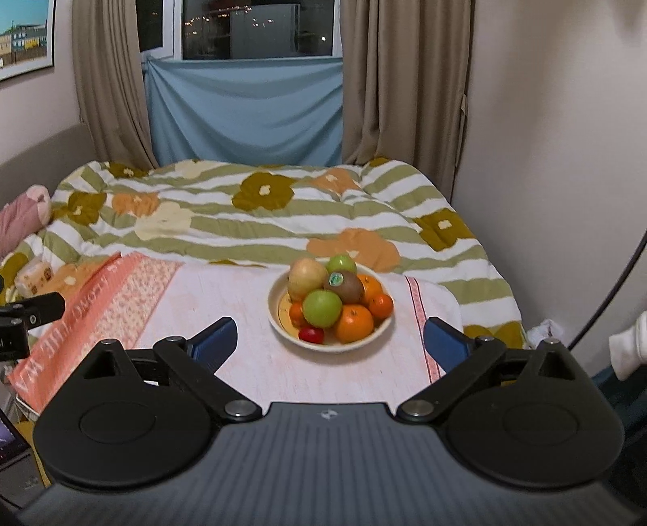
(1) The large orange at <354, 322>: more than 17 centimeters from the lens or not? (yes/no)
Solution: yes
(2) Straight-line distance, the yellowish-red apple at <306, 278> to pixel <388, 484>, in centimeters?
Solution: Around 42.2 centimeters, point to point.
(3) Tell me the distance from the viewpoint to the small red tomato-like fruit at <310, 333>. Use centimeters.
Solution: Around 41.3 centimeters.
(4) From where this photo was taken, how far away is the green sticker at <335, 278>, in centimeters?
Solution: Somewhere near 43.5 centimeters.
(5) Determine whether the orange floral-print cloth at <108, 299> or the blue sheet at <242, 109> is closer to the camera.
Solution: Going with the orange floral-print cloth.
(6) Estimate the camera's range to the cream ceramic bowl at <279, 323>. Use centimeters.
Solution: Around 43.9 centimeters.
